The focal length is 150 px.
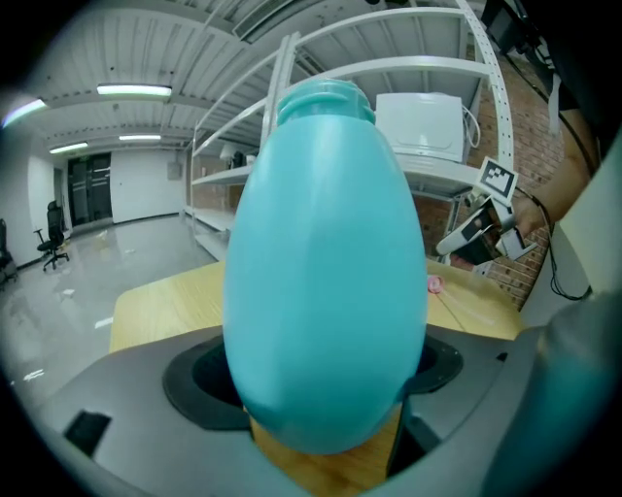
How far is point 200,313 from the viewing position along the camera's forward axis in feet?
0.490

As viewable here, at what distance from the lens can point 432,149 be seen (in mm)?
324

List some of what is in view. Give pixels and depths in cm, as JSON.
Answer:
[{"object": "bottle", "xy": [325, 281], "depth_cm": 4.8}]

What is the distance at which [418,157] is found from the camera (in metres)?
0.345

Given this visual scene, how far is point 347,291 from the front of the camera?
4.8cm

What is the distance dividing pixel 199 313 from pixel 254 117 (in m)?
1.226

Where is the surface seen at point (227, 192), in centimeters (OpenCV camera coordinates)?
(-154.0, -98.4, 227.5)

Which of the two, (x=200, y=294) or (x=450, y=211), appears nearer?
(x=200, y=294)

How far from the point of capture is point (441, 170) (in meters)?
0.311

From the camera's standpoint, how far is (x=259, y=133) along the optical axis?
1.098m

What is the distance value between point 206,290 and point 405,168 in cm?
56.1

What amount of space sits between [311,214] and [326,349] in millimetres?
49

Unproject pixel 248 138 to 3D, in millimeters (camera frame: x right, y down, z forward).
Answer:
(-679, -1118, 1206)

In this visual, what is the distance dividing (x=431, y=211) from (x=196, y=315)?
1.205 metres

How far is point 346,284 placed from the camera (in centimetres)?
4.8

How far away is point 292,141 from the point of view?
6.1 cm

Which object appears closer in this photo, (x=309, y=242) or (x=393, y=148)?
(x=309, y=242)

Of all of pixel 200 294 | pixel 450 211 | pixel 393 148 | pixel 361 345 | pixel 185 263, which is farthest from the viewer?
pixel 185 263
